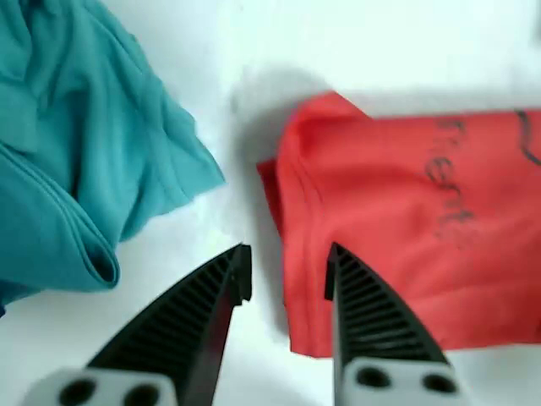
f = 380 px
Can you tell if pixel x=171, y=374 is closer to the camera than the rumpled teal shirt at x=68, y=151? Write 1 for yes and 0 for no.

1

